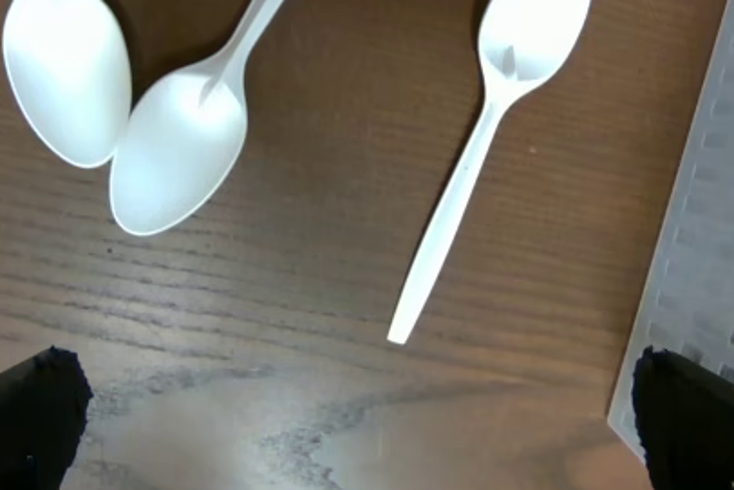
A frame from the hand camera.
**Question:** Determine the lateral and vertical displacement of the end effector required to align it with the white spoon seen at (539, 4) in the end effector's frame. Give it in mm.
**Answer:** right: 70 mm, then up: 33 mm

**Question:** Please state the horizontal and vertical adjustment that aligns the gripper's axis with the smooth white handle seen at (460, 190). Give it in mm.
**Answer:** right: 42 mm, then down: 36 mm

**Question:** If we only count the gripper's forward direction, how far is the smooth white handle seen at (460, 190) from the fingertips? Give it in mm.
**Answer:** about 134 mm

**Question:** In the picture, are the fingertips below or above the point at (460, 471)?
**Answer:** above

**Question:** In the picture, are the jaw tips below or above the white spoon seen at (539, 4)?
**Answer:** below

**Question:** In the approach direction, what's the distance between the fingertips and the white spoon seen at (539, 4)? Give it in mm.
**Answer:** about 153 mm

